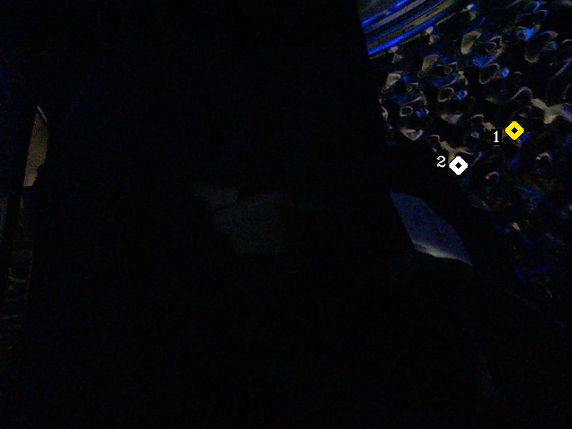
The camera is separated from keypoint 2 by 26.5 centimeters.
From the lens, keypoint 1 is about 25.1 centimeters away.
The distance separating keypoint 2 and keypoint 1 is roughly 4.3 centimeters.
